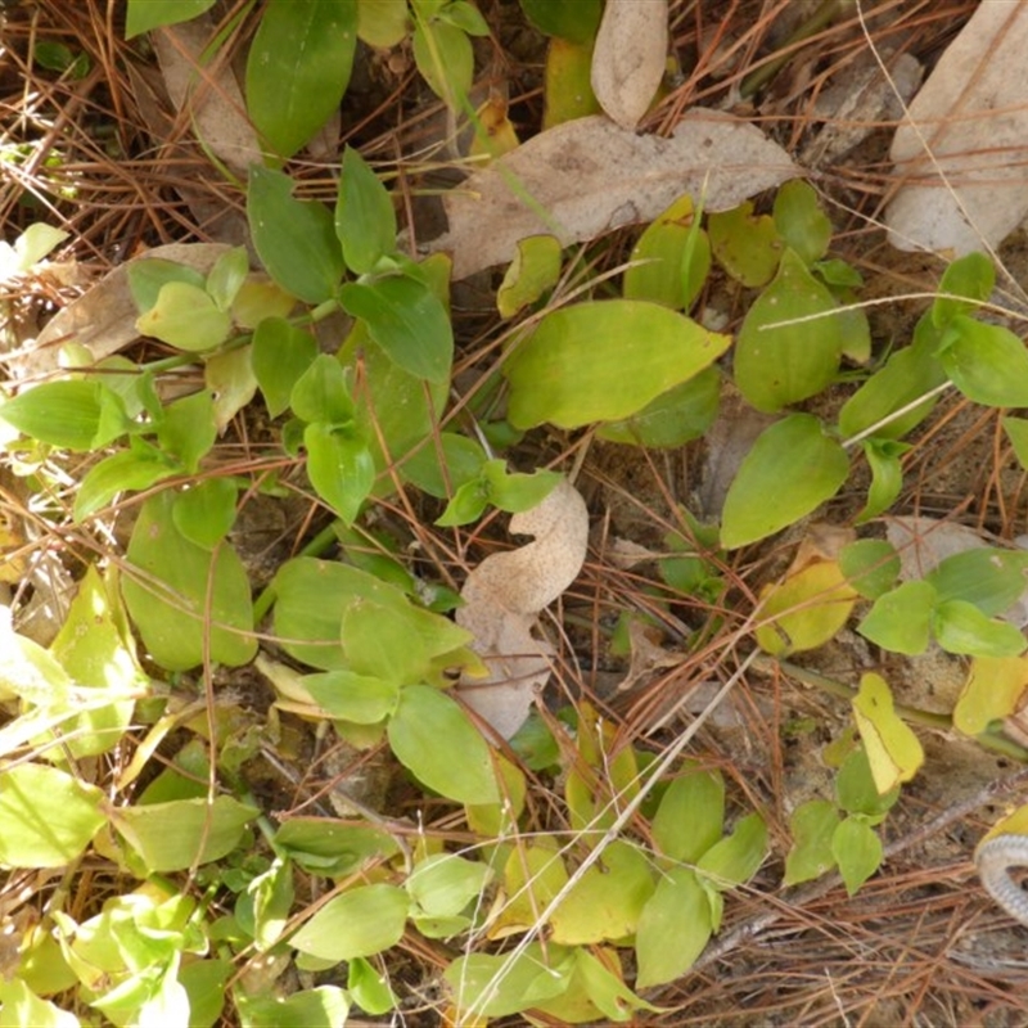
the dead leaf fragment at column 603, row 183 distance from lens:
38.9 centimeters.
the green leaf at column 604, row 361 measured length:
5.0 centimeters.
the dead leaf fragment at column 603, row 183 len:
8.4 centimeters.
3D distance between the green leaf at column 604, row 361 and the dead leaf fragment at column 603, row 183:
4.2 centimeters.
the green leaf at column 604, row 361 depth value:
38.3 centimeters.
